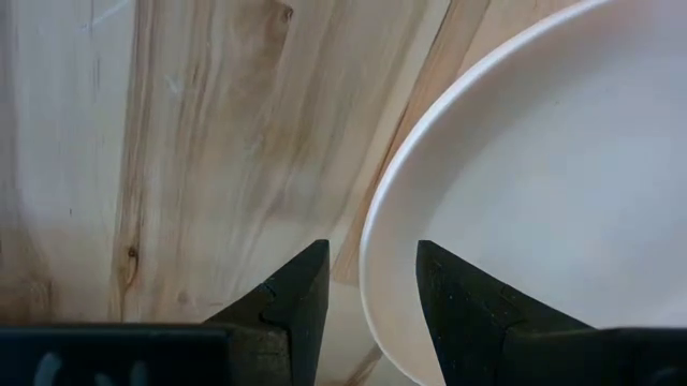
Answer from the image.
Depth to the point at (620,58), please.
Answer: 4.5in
Where along the depth axis is the point at (141,129), counting from the camera?
Answer: 4.6in
The point at (237,44) is how far from the camera?
Answer: 4.2in
Looking at this photo, would you say the point at (110,21) is nearer to the camera than the point at (204,216)?
Answer: yes
distance camera the point at (131,159)
Answer: 4.8in
Distance, the point at (620,58) to the point at (141,129)?
Answer: 6.4in
Under 2.6in from the camera, the point at (147,240)?
Answer: no
